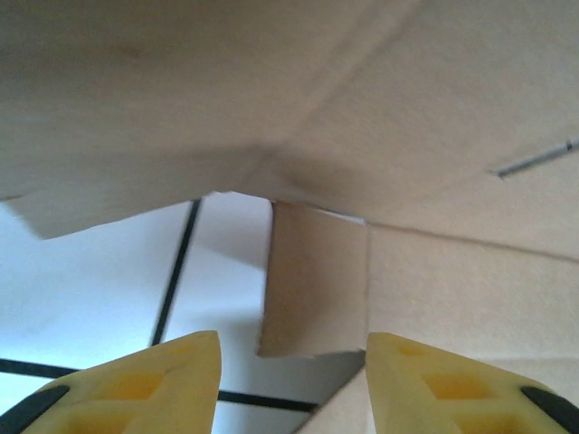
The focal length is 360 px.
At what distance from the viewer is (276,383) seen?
0.139 m

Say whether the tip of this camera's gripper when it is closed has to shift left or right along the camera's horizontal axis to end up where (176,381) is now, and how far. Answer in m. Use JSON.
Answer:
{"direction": "left", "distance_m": 0.022}

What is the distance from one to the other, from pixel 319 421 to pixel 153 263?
0.297 ft

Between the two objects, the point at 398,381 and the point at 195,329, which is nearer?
the point at 398,381

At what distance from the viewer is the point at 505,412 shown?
0.058 meters

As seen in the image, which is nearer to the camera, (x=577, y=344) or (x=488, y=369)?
(x=488, y=369)

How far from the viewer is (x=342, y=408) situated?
147mm

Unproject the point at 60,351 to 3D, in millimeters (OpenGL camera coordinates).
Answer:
(-75, -43, -116)

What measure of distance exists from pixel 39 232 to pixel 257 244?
0.074 m

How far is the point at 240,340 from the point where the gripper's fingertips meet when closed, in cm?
4.9

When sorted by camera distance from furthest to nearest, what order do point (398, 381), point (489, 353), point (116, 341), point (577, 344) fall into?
1. point (577, 344)
2. point (489, 353)
3. point (116, 341)
4. point (398, 381)

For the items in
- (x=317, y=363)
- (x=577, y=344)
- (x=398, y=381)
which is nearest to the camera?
(x=398, y=381)

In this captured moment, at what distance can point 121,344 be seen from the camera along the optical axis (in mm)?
123

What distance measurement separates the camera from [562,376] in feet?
0.618

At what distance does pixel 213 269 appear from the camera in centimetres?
13.6

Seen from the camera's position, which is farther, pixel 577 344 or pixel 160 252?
pixel 577 344

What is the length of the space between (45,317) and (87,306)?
1.2cm

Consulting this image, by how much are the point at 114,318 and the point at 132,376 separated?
2.31 inches

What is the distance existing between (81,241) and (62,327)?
2.9 cm

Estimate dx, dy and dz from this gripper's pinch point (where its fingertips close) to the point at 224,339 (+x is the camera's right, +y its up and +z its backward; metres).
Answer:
(-0.025, -0.011, -0.041)

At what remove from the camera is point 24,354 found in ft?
0.370

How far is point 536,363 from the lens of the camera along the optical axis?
0.599 ft

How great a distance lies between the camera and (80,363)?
117 mm

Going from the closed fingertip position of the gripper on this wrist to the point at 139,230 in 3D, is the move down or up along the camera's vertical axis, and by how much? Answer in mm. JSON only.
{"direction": "up", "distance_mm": 30}

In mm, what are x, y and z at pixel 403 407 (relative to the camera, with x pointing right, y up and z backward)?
(22, -36, -68)

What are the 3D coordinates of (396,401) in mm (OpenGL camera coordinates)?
(22, -37, -71)

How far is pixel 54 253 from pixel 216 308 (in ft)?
0.191
